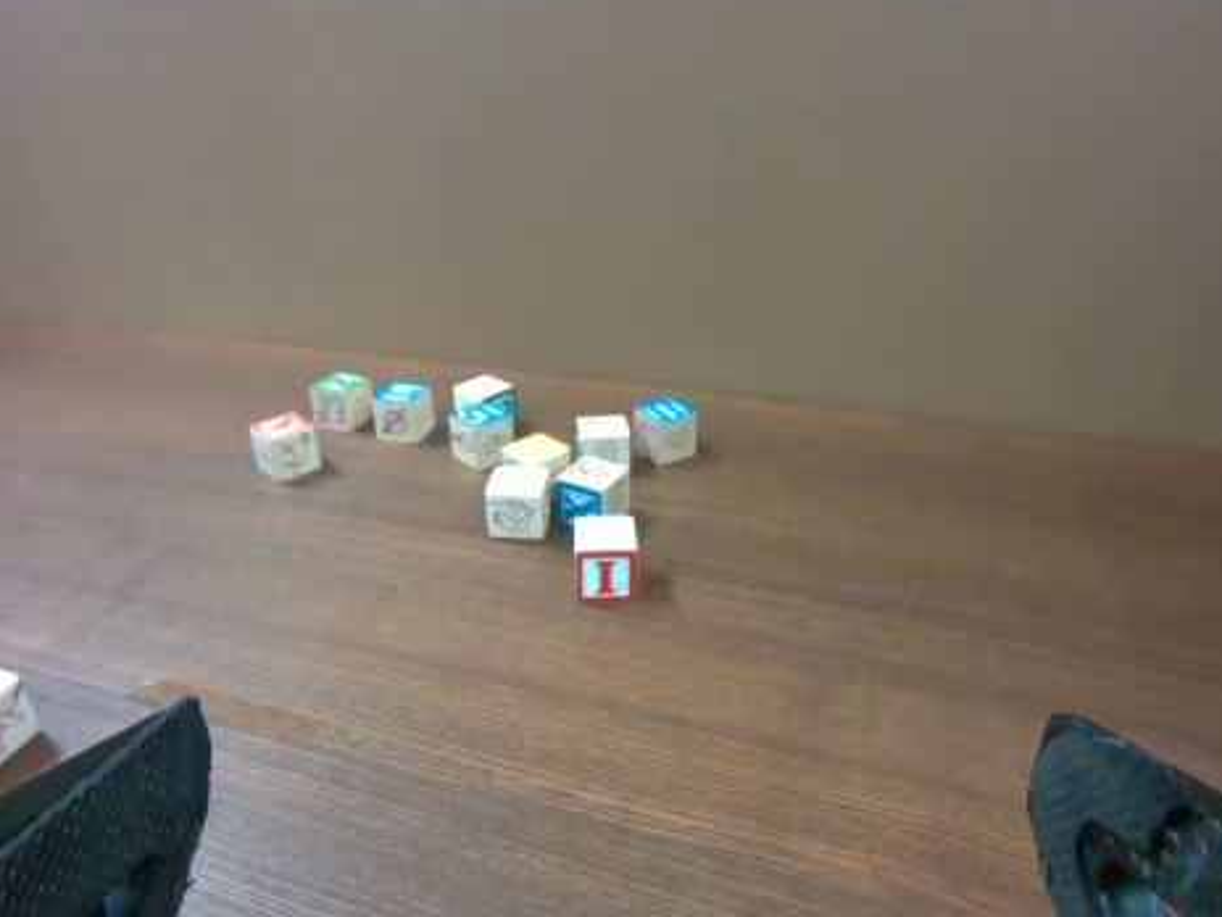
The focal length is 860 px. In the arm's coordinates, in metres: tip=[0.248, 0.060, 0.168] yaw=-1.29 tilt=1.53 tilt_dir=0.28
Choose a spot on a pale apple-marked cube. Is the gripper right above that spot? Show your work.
Pale apple-marked cube: pixel (520, 483)
Where the gripper would land: below the image
Offset right in the image ≈ -0.056 m
Offset up in the image ≈ 0.330 m
Image right, in the arm's axes = (cos(yaw), sin(yaw)) = (cos(-1.29), sin(-1.29)) = (0.277, -0.961)
Image up, in the arm's axes = (-sin(yaw), cos(yaw)) = (0.961, 0.277)
Move = offset right × image right + offset up × image up = -0.056 × (0.277, -0.961) + 0.330 × (0.961, 0.277) = (0.302, 0.145) m
New position = tip + move = (0.248, 0.060) + (0.302, 0.145) = (0.550, 0.205) m
Length of the move = √(0.302² + 0.145²) = 0.335 m
Lined up (within 0.02 m)? 0.335 ≥ 0.02, so no
